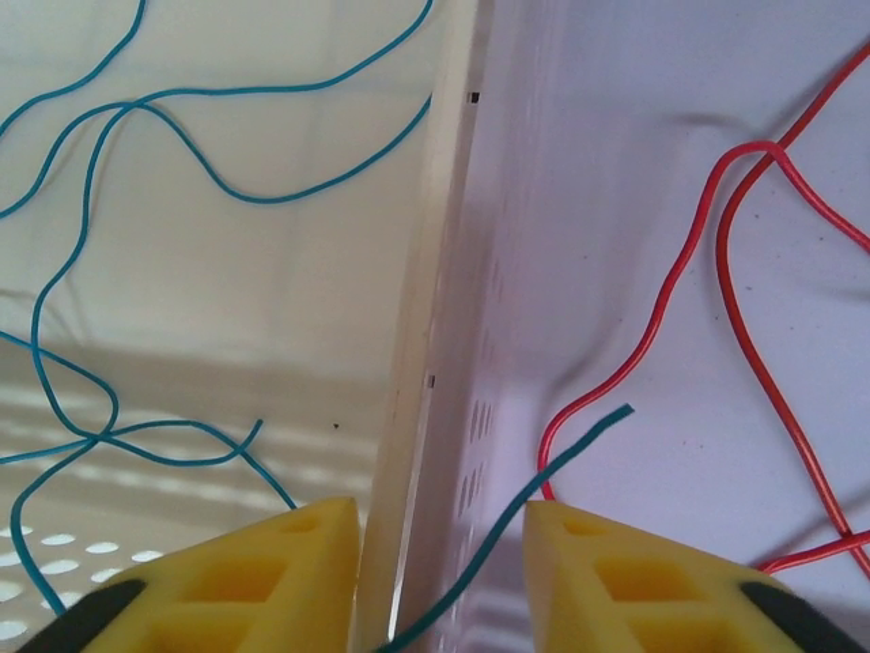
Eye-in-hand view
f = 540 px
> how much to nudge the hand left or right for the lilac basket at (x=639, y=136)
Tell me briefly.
Maybe 0.064 m to the right.
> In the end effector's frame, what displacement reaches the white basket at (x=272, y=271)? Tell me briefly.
Shift 0.057 m to the left, 0.008 m up and 0.104 m forward.
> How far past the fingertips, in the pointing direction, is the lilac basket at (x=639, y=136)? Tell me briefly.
0.113 m forward.
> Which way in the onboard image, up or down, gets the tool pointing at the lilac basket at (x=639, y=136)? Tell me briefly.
Up, toward the lilac basket at (x=639, y=136).
